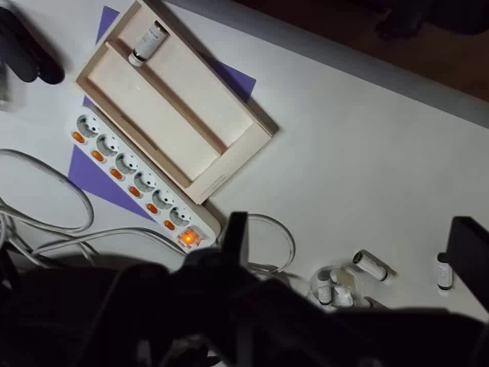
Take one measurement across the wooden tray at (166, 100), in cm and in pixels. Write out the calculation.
Actual span ≈ 28.7 cm
Edge pixels: (107, 31), (235, 171)
Span in the image = sqrt((235 - 107)^2 + (171 - 31)^2) = 190 px
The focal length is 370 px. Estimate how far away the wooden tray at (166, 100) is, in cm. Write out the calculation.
Distance = focal length * actual span / span in the image = 370 * 28.7 / 190 = 55.9 cm
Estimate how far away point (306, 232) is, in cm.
67.7
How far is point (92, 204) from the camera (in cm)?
71.8
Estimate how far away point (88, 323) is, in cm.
61.8
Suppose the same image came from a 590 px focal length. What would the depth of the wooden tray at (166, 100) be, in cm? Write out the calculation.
Distance = focal length * actual span / span in the image = 590 * 28.7 / 190 = 89.1 cm
